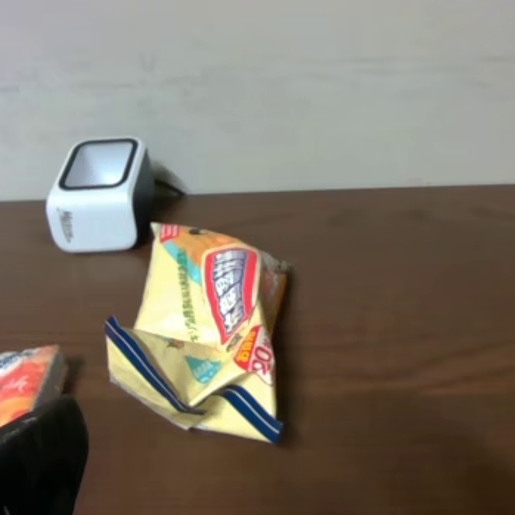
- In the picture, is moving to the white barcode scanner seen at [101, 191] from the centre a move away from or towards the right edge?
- away from
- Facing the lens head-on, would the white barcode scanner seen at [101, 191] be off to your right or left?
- right
